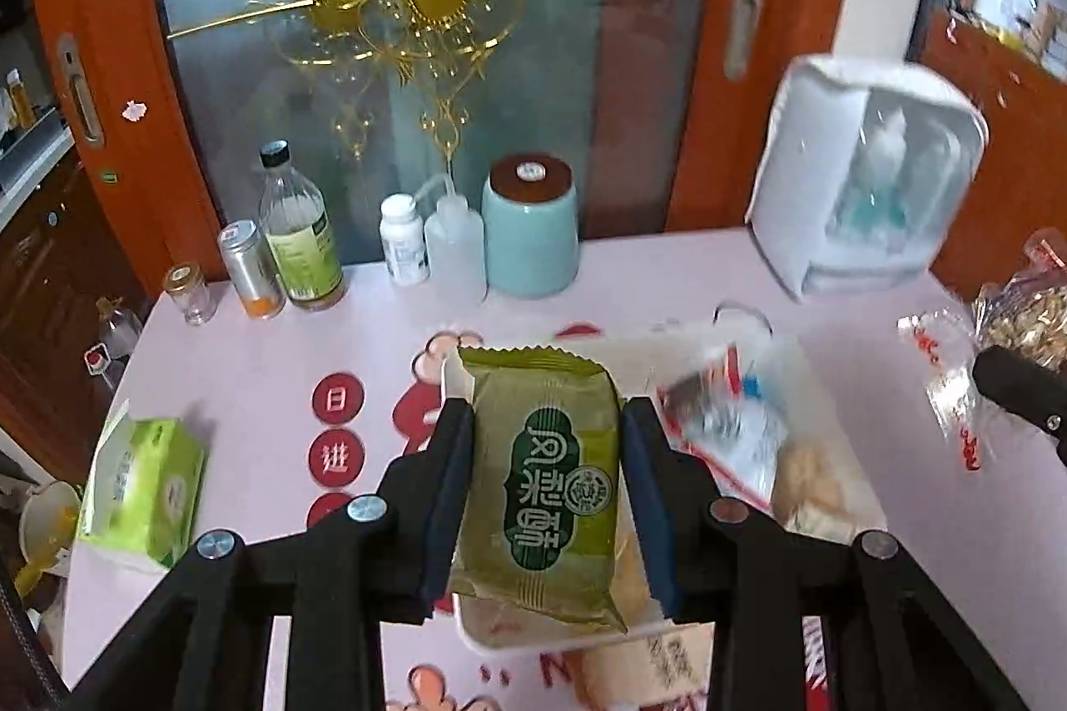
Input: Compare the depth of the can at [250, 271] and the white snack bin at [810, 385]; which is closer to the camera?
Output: The white snack bin
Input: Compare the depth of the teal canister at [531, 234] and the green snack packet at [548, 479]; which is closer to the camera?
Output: The green snack packet
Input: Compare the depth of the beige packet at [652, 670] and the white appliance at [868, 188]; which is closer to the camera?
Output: The beige packet
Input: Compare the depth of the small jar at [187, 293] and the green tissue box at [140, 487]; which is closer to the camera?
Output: The green tissue box
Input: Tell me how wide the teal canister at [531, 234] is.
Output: About 9.9 cm
